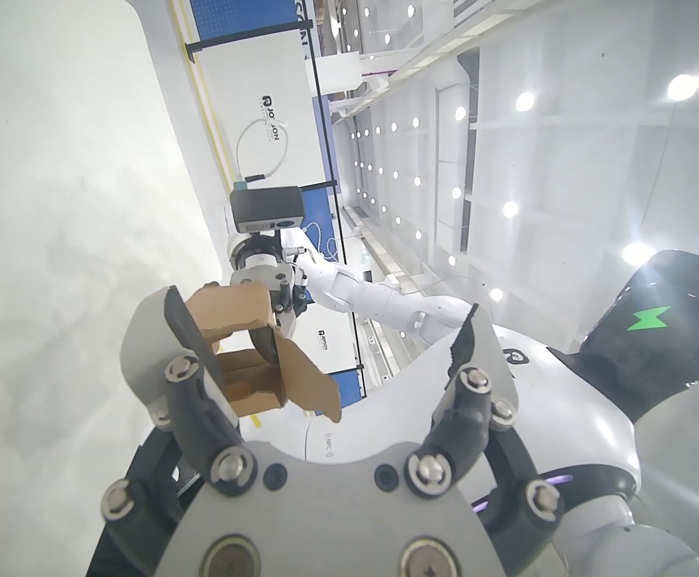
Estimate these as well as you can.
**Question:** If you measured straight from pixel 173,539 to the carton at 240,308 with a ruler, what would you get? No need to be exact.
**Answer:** 18 cm

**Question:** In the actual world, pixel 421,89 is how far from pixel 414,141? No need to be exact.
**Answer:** 97 cm

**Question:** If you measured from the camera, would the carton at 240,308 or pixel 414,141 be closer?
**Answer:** The carton at 240,308

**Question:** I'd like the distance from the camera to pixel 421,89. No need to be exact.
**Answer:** 521 cm

